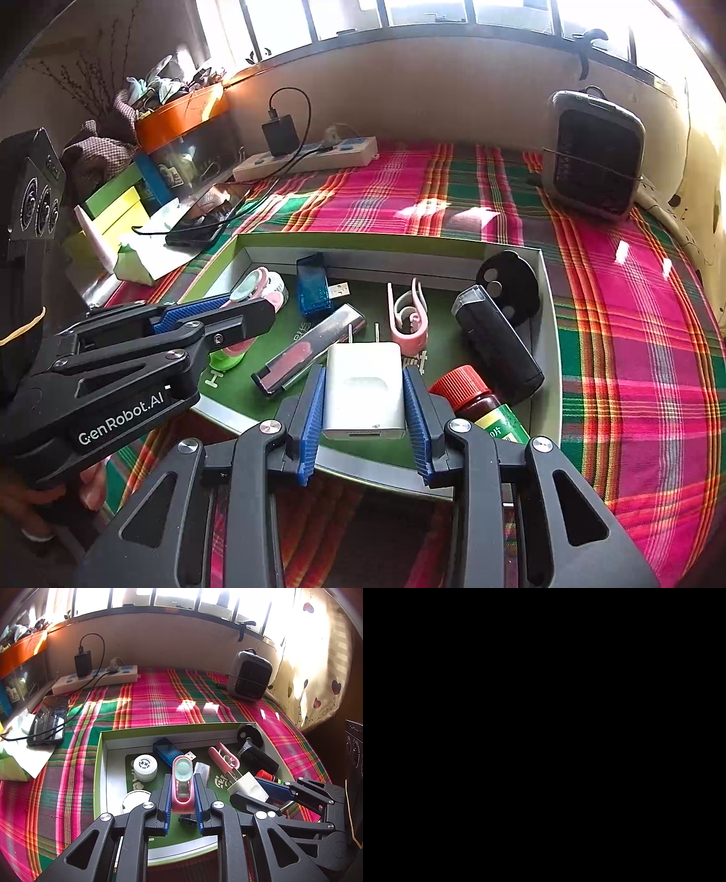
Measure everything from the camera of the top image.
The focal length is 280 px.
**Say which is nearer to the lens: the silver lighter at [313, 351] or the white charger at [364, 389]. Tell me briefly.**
It looks like the white charger is nearer.

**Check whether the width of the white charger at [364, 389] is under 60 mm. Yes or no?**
yes

